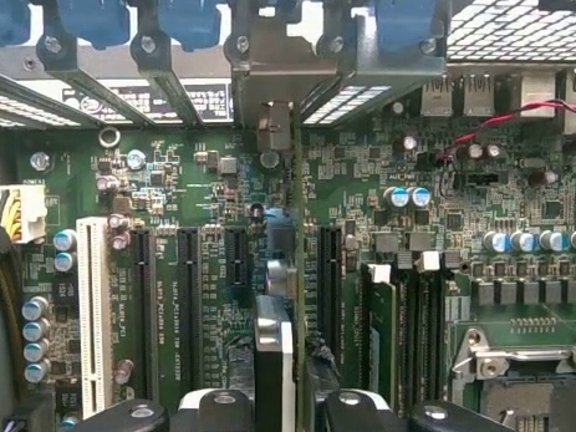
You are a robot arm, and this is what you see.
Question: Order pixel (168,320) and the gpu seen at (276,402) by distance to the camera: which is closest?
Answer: The gpu seen at (276,402) is closer.

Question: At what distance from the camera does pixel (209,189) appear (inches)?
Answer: Maybe 8.4 inches.

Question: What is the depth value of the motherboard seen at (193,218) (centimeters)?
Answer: 21.5 centimeters, roughly.

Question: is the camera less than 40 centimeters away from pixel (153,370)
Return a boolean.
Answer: true

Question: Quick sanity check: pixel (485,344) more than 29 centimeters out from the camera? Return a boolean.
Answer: false

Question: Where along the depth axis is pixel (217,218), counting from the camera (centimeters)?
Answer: Approximately 21.6 centimeters.

